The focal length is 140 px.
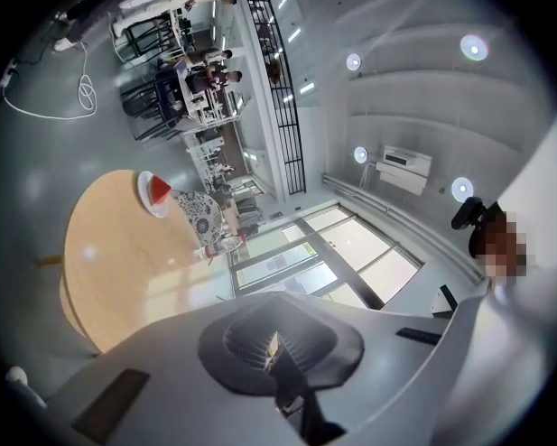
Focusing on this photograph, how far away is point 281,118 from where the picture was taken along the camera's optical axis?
3690mm

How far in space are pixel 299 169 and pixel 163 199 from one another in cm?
486.3

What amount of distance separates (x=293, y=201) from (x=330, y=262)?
2.463m

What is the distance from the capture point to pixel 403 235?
2.719 metres

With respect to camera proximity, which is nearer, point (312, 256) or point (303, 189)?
point (312, 256)

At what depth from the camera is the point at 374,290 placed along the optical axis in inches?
90.42

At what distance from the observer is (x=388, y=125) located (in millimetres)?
2947

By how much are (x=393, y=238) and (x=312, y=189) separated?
3285mm

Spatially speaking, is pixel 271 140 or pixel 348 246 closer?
pixel 348 246

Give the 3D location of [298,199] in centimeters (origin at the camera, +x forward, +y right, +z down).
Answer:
(477.0, 70.3, -85.1)

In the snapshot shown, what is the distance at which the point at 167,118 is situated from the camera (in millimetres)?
1053

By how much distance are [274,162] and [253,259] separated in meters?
3.022

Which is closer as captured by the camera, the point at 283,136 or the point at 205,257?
the point at 205,257

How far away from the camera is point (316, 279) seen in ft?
9.136

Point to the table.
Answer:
(117, 265)

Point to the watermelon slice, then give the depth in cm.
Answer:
[160, 185], 30.6 cm

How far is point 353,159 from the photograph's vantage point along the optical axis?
15.006 ft

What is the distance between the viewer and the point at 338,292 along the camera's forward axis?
2.451 meters

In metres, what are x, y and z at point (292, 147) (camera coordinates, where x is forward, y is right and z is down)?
(4.254, 0.488, -2.542)
